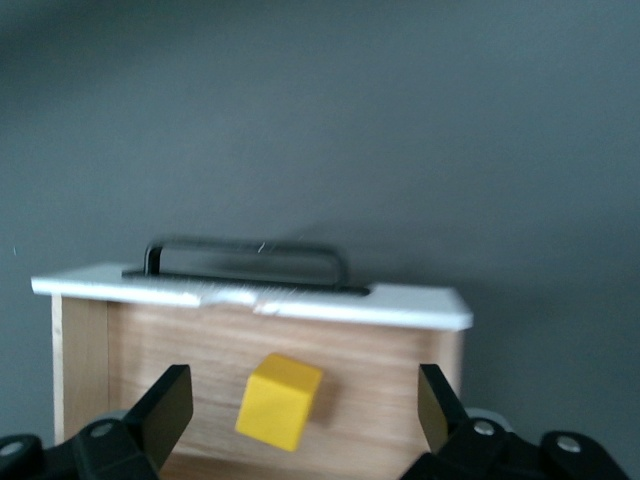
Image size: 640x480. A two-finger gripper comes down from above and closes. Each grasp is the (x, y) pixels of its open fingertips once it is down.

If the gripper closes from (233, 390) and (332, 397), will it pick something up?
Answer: Yes

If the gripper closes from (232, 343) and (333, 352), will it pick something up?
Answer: No

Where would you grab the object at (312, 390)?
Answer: [[240, 380], [323, 410]]

